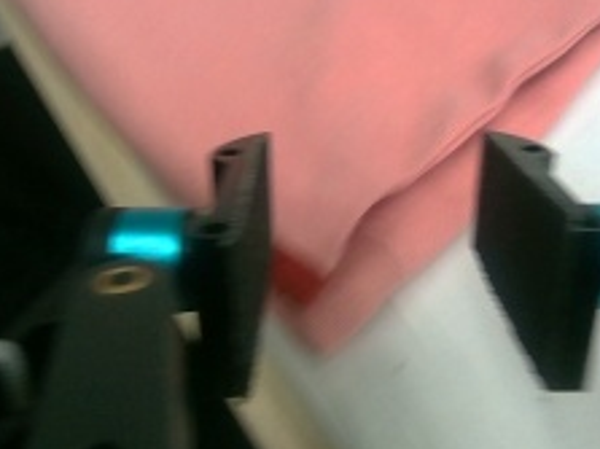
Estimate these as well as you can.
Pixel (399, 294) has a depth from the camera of 14.3 cm.
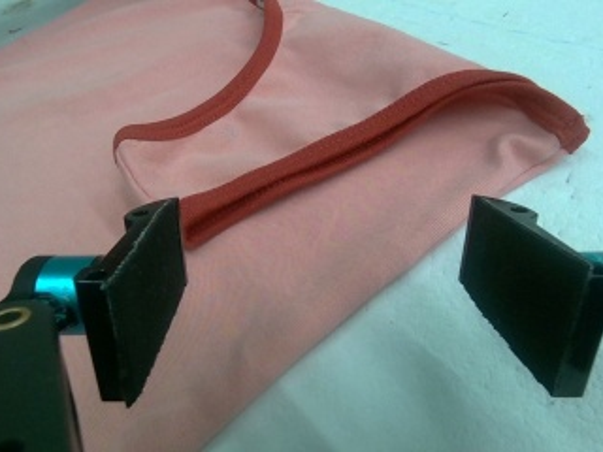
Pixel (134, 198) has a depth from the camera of 16.0 cm.
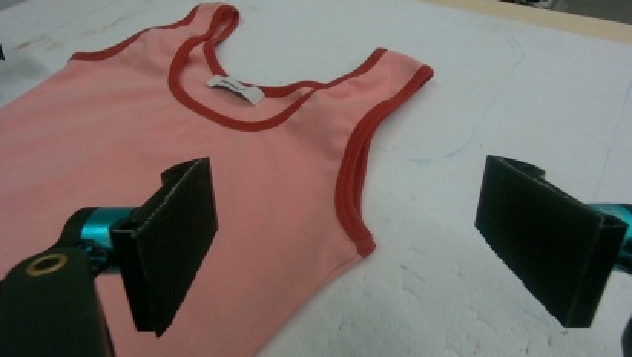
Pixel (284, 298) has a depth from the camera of 16.1 cm.
